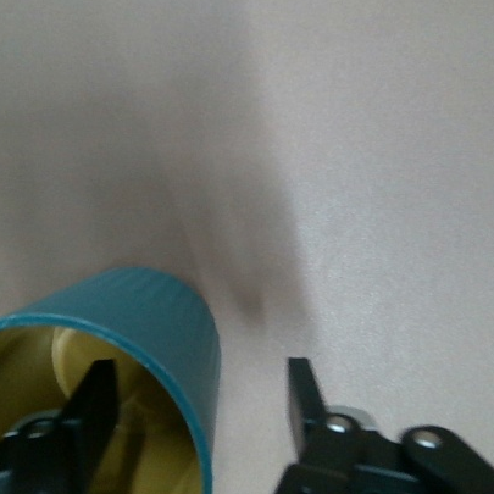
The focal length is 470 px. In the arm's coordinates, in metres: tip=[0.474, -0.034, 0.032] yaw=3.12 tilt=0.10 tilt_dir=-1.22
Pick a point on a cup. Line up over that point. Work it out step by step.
Cup: pixel (160, 316)
Where the gripper would land: (201, 382)
Gap right in the image ~ -0.011 m
Gap up in the image ~ 0.027 m
Image right, in the arm's axes = (cos(yaw), sin(yaw)) = (cos(3.12), sin(3.12)) = (-1.000, 0.022)
Image up, in the arm's axes = (-sin(yaw), cos(yaw)) = (-0.022, -1.000)
Move = gap right * image right + gap up * image up = -0.011 * (-1.000, 0.022) + 0.027 * (-0.022, -1.000) = (0.010, -0.027) m
Target = tip + move = (0.474, -0.034) + (0.010, -0.027) = (0.484, -0.061) m
Length of the move = sqrt(0.010**2 + (-0.027)**2) = 0.029 m
Lined up before moving (within 0.02 m)? 0.029 >= 0.02, so no
